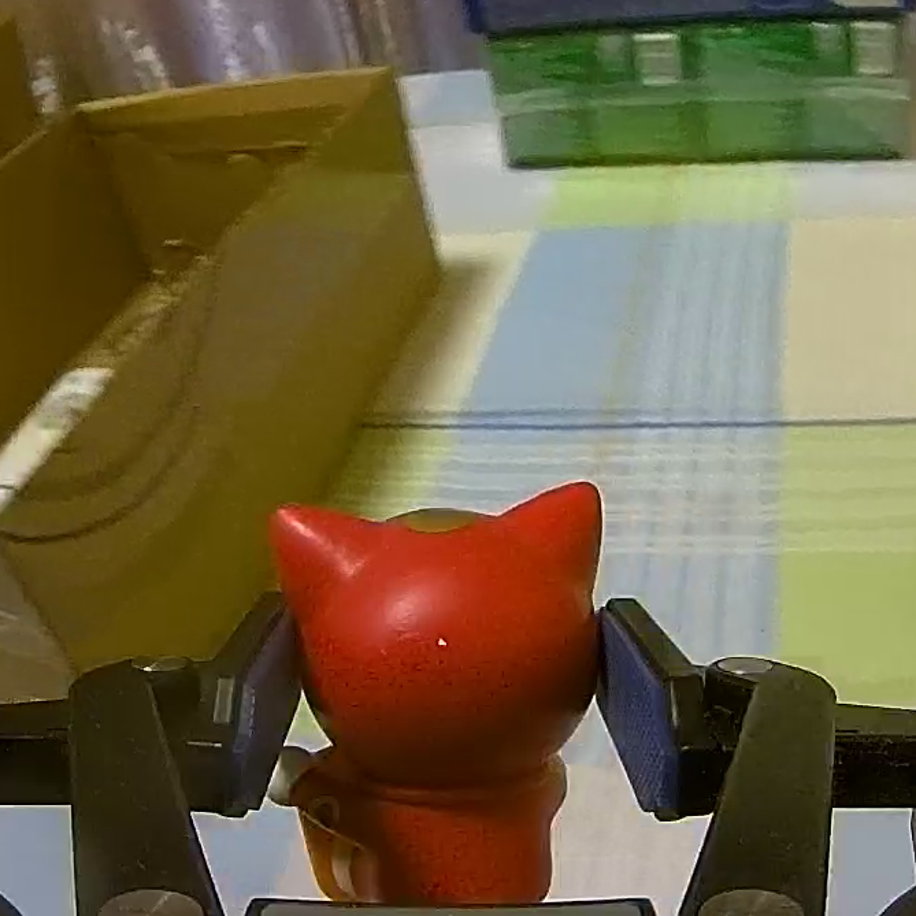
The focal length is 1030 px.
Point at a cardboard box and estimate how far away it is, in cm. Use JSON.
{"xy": [714, 92], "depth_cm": 59.9}
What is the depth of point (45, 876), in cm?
30.8
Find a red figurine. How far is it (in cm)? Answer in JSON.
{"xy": [448, 629], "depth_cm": 12.2}
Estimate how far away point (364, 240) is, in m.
0.484
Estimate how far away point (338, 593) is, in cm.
12.7
